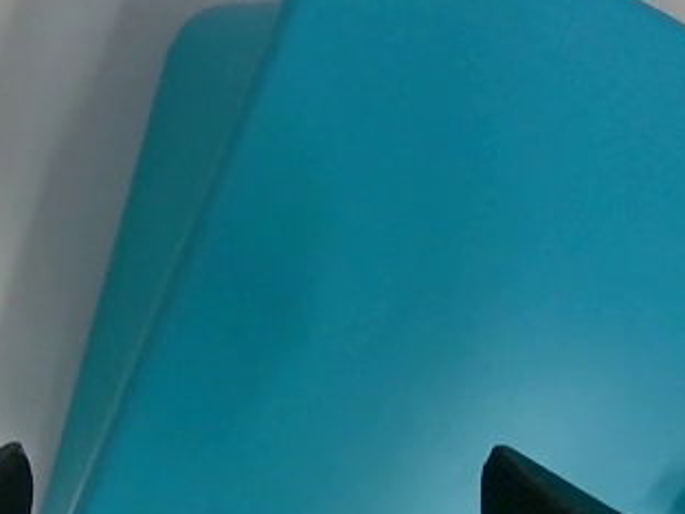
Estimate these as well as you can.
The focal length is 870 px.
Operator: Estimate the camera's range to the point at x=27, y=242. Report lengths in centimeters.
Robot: Roughly 23.0 cm from the viewpoint.
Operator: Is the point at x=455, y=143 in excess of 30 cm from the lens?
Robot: nope
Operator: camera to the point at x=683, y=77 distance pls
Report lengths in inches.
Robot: Estimated at 7.7 in.
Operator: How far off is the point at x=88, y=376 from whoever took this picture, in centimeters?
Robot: Maybe 23.4 cm.
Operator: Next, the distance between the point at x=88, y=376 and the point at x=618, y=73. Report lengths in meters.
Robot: I get 0.153 m.
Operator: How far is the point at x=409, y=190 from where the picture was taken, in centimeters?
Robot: Looks like 18.1 cm.
